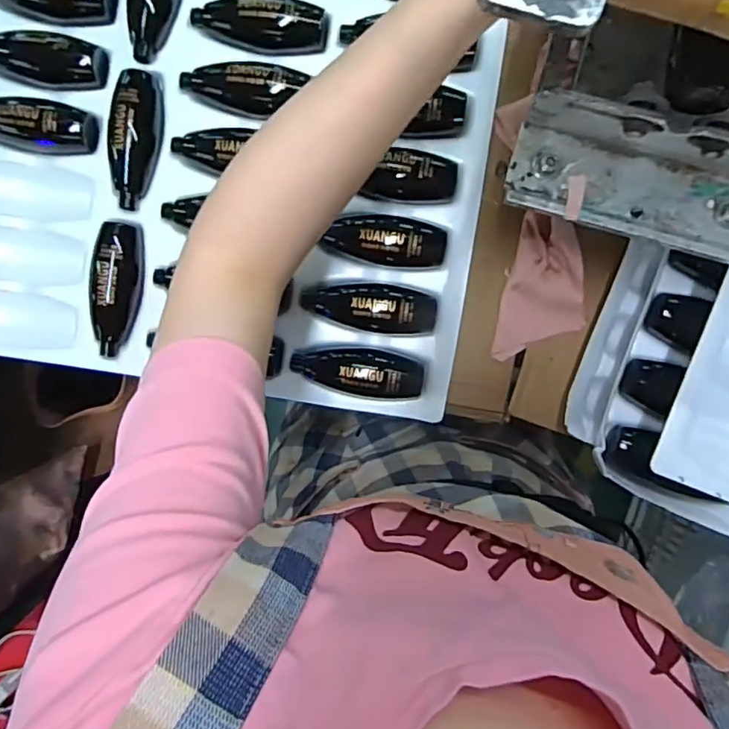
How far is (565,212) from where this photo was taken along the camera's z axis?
0.316 m

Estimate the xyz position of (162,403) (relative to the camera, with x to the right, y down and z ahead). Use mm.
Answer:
(-92, 18, 259)

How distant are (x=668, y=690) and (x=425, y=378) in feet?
0.840

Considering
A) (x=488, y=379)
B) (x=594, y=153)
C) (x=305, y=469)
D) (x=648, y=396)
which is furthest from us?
(x=305, y=469)

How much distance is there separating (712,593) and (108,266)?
998mm

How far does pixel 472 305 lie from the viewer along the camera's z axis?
46.6cm

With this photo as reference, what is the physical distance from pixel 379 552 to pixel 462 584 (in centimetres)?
3.9

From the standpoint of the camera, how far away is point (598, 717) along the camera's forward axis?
19.0 cm

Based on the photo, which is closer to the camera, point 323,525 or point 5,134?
point 323,525

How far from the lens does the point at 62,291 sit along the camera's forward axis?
45.6cm

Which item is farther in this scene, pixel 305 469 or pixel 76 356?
pixel 305 469

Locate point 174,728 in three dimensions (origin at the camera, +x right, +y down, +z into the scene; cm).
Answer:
(-5.8, 11.2, 17.5)

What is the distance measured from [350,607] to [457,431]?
345mm

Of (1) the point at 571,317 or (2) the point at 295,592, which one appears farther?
(1) the point at 571,317

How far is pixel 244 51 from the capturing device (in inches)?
18.00

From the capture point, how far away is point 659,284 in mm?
421

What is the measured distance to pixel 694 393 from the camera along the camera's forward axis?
1.179ft

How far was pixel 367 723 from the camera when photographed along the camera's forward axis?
0.609ft

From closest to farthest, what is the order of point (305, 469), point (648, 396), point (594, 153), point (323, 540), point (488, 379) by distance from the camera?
point (323, 540)
point (594, 153)
point (648, 396)
point (488, 379)
point (305, 469)

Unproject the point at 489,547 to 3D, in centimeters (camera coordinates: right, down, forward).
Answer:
(6.3, 9.2, 28.8)

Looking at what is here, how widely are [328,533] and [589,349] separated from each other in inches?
10.56

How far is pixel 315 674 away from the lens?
20.0 cm

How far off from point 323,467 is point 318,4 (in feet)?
1.312
